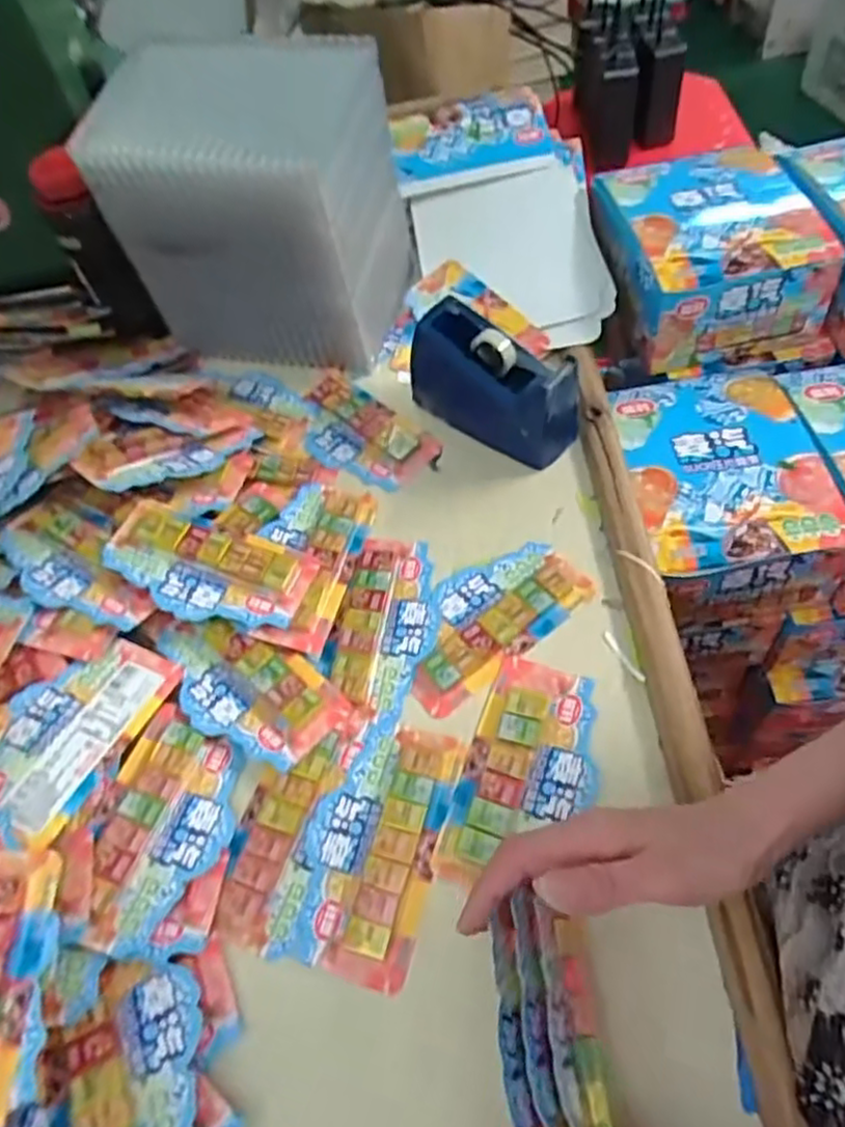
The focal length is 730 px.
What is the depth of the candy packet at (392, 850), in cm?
43.7
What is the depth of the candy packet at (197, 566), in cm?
52.0
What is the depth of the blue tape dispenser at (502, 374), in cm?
57.5
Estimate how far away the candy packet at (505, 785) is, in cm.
44.8
